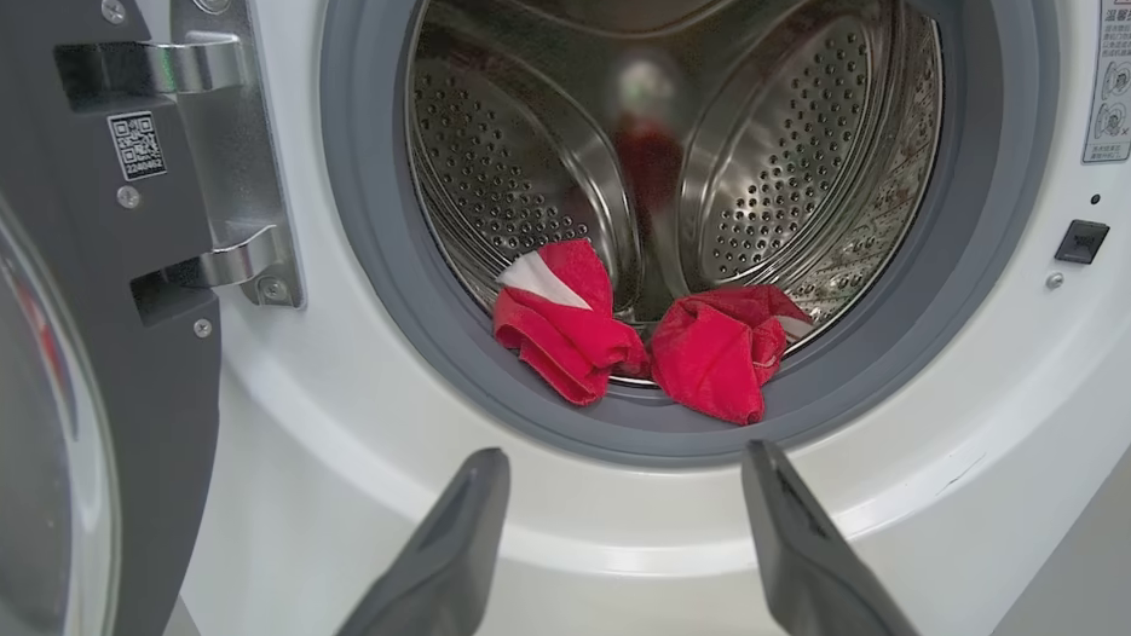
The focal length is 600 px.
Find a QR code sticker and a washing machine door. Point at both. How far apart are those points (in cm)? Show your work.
QR code sticker: at (136, 145), depth ≈ 17.6 cm
Washing machine door: at (153, 420), depth ≈ 20.0 cm
Gap across the image ≈ 8.7 cm
Depth gap = 20.0 - 17.6 = 2.4 cm
Straight-line distance = √(gap across the image² + depth gap²) = √(8.7² + 2.4²) = 9.0 cm
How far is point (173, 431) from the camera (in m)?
0.210
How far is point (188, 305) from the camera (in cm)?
21.0
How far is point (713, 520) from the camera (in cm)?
36.9
